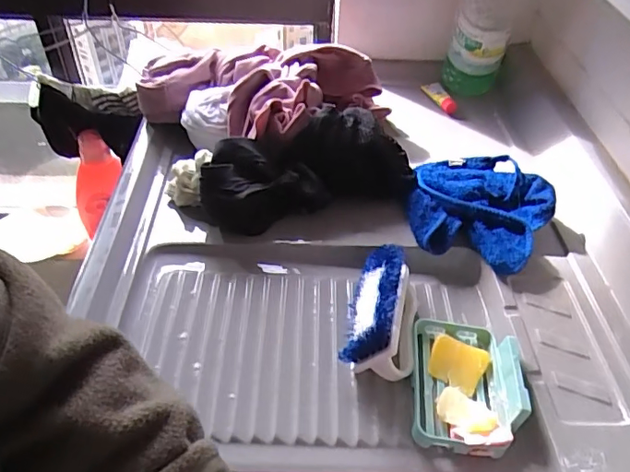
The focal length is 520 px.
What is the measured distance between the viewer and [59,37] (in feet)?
3.876

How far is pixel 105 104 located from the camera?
1220mm

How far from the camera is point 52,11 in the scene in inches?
45.53

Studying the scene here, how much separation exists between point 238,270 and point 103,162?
76.2 centimetres

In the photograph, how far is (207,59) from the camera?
0.826 m

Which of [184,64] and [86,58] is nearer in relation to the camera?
[184,64]

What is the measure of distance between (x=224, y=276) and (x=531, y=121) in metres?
0.569

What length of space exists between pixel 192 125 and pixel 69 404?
1.603ft

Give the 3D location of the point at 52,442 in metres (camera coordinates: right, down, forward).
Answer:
(-0.148, 0.116, 0.297)

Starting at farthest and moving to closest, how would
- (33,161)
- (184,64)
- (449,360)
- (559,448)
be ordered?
(33,161) → (184,64) → (449,360) → (559,448)

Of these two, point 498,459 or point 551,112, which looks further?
point 551,112

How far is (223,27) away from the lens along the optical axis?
1.156 metres

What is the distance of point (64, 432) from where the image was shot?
0.977 ft

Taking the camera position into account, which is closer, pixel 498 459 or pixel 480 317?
pixel 498 459

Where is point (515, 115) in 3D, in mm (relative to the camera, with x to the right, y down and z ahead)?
(340, -204, 885)

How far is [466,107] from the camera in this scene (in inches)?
36.57

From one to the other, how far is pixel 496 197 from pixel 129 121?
82.3 cm

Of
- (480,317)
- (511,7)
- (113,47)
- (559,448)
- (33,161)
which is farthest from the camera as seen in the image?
(33,161)

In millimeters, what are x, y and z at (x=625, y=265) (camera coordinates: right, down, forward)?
(371, 36, 620)

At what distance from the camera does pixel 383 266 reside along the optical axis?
57.9 centimetres

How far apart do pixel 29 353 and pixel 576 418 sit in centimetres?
47.6

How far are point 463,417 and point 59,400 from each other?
0.360 meters

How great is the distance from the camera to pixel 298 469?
468mm
